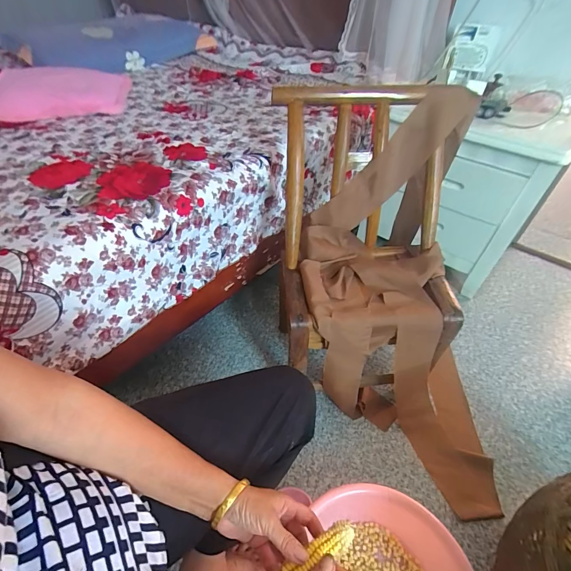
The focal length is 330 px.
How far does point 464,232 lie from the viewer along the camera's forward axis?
1.073 metres

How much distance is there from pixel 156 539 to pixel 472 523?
67.3 cm

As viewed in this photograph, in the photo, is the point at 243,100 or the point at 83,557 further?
the point at 243,100

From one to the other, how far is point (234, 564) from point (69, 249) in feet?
1.956

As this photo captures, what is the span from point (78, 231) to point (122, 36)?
118.7 centimetres

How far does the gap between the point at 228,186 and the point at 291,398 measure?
0.466 meters

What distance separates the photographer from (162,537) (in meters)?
0.311

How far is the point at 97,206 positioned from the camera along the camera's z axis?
0.582 meters

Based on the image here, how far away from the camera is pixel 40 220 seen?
552mm

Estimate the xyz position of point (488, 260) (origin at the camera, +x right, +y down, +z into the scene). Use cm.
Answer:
(64.1, -7.5, 109.0)

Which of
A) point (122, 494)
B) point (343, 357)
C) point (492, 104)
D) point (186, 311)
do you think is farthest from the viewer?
point (492, 104)

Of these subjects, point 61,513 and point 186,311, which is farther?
point 186,311

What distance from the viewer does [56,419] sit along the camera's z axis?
29.0 centimetres

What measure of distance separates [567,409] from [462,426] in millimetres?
295

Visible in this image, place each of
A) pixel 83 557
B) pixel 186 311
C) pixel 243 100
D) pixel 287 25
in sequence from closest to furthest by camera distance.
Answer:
1. pixel 83 557
2. pixel 186 311
3. pixel 243 100
4. pixel 287 25

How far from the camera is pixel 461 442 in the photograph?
2.560ft

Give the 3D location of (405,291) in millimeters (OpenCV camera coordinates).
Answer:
(258, 17, 728)

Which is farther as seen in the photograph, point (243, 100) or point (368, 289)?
point (243, 100)

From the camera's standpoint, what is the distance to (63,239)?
51.6 centimetres

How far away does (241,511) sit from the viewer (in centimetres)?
34.5

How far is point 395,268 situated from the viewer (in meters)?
0.765

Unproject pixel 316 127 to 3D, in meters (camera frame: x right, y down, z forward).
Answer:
(0.079, -0.417, 0.910)

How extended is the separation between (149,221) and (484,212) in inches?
36.76
